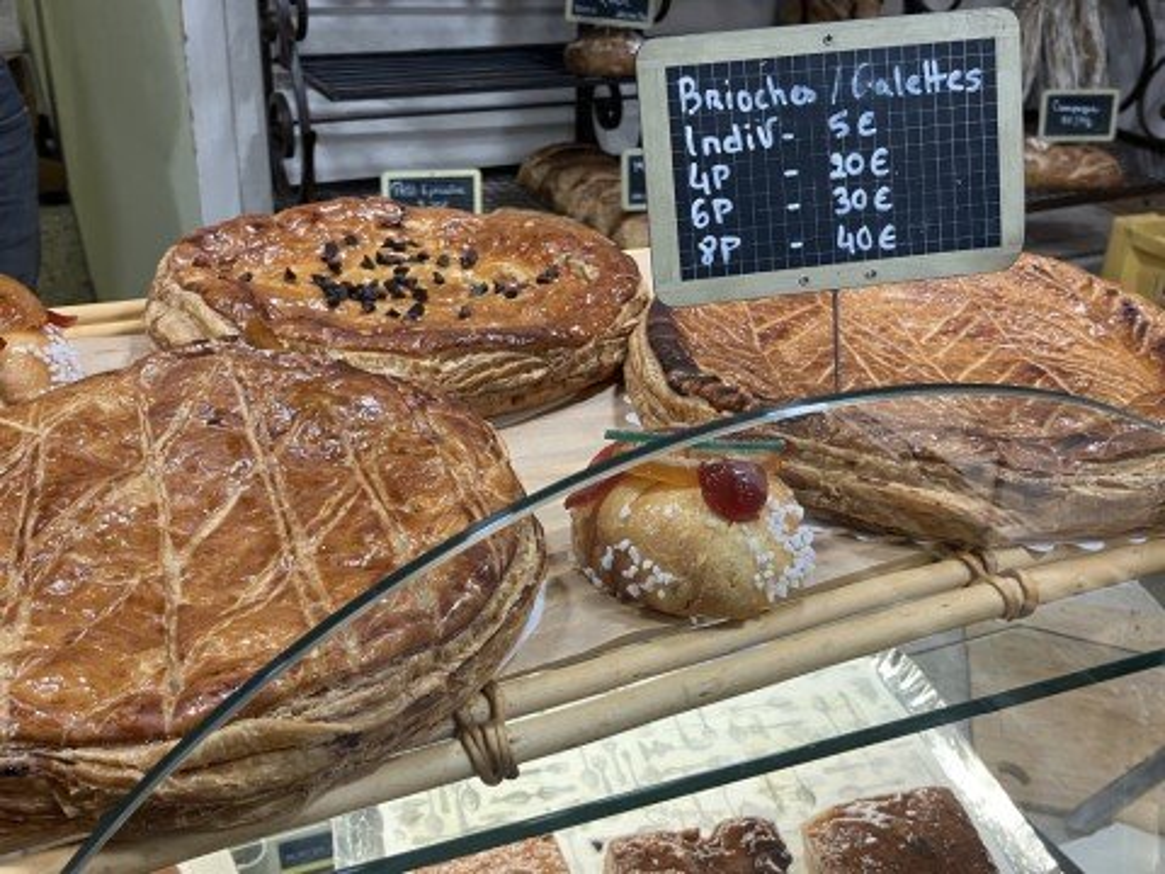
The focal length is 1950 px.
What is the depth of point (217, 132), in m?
1.476
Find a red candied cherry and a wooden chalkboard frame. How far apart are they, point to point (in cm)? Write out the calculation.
Red candied cherry: at (734, 489), depth ≈ 77.0 cm
Wooden chalkboard frame: at (826, 44), depth ≈ 76.4 cm
Gap across the image ≈ 17.8 cm
Depth gap = 77.0 − 76.4 = 0.6 cm
Distance = √(gap across the image² + depth gap²) = √(17.8² + 0.6²) = 17.8 cm
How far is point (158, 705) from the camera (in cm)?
68.4
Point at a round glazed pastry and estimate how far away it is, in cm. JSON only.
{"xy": [413, 294], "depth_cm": 100.4}
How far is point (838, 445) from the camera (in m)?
0.815
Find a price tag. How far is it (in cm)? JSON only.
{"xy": [833, 156], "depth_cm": 77.3}
